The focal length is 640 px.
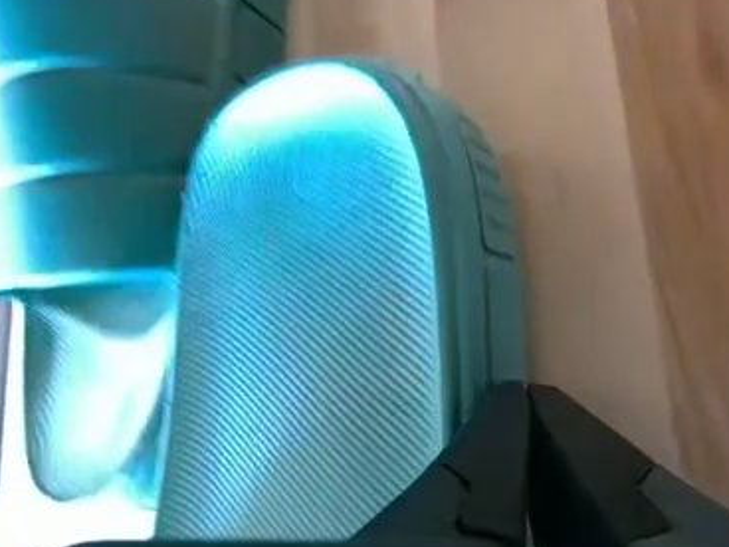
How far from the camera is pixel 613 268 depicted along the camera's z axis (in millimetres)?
116

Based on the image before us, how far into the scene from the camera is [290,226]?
139 mm

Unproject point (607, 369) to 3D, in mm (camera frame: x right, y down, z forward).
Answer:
(45, 18, 112)

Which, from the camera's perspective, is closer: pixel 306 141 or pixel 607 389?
pixel 607 389

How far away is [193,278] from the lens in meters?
0.16

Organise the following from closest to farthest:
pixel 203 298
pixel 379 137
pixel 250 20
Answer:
pixel 379 137 < pixel 203 298 < pixel 250 20

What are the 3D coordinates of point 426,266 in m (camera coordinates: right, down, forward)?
(0.011, -0.001, 0.115)

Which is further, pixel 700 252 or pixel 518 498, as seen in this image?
pixel 700 252

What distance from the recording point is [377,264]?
123 millimetres

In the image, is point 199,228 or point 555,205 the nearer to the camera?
point 555,205

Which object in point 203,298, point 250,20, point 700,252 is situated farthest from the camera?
point 250,20

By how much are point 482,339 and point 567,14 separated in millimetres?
76

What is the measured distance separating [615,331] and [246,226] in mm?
82

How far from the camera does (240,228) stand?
0.488 feet

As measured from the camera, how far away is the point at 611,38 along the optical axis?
0.13m

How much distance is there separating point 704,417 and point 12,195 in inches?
6.13

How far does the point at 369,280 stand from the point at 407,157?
2.4cm

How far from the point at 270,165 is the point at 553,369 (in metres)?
0.07

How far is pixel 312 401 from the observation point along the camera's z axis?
127 mm

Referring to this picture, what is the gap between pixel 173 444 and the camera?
148 mm

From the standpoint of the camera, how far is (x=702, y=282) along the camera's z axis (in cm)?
10.4

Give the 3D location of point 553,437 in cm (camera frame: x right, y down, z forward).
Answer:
(2.4, 2.1, 7.8)

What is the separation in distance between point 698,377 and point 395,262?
0.188ft
